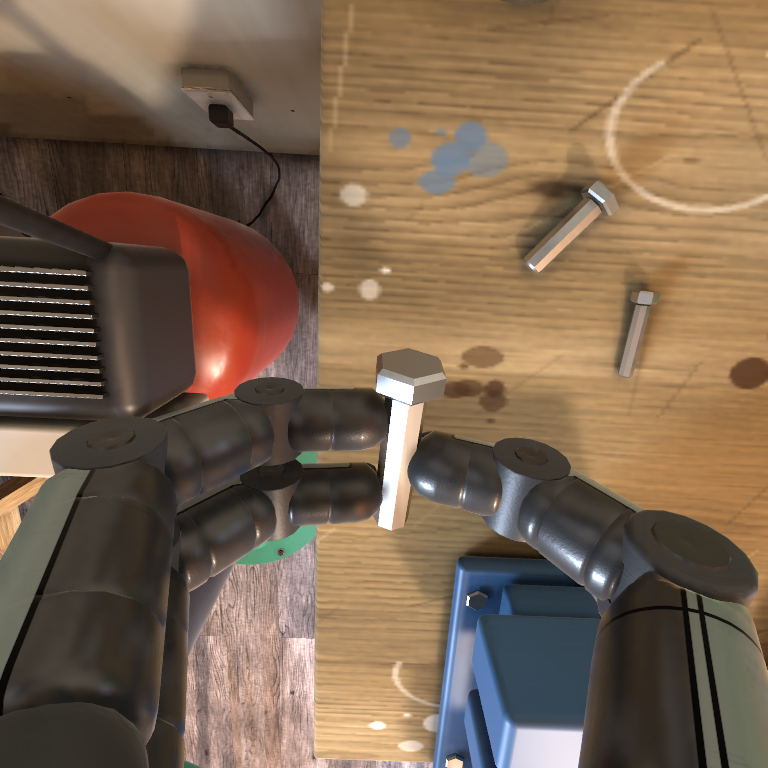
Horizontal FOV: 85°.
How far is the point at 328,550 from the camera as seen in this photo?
0.294 metres

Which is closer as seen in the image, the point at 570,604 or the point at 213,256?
the point at 570,604

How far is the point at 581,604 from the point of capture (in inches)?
10.53

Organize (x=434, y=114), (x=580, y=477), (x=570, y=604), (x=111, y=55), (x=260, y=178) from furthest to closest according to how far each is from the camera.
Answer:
(x=260, y=178), (x=111, y=55), (x=570, y=604), (x=434, y=114), (x=580, y=477)

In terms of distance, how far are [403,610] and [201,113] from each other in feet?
2.953

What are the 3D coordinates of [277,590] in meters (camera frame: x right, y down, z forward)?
(-0.354, 0.687, 1.386)

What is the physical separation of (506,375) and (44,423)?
49.3 centimetres

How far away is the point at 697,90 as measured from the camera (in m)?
0.219

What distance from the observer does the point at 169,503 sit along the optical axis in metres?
0.068

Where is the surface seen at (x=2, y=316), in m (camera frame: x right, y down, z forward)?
(-0.392, -0.069, 0.428)

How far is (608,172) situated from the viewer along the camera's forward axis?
0.229m

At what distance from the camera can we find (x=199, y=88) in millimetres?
602

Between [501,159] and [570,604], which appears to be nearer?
[501,159]

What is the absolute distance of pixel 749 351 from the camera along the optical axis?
0.842 feet

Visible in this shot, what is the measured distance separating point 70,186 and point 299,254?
0.593 m

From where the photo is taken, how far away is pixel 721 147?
226 millimetres

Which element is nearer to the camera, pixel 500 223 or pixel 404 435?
pixel 404 435

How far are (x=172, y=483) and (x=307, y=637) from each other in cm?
162.7

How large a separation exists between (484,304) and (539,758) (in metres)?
0.231

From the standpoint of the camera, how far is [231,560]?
0.093 meters

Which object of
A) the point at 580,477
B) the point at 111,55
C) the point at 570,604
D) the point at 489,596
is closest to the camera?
the point at 580,477

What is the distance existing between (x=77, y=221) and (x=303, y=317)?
0.594 meters

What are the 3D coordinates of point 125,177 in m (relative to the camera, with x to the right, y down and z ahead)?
(-0.651, -0.520, 1.049)
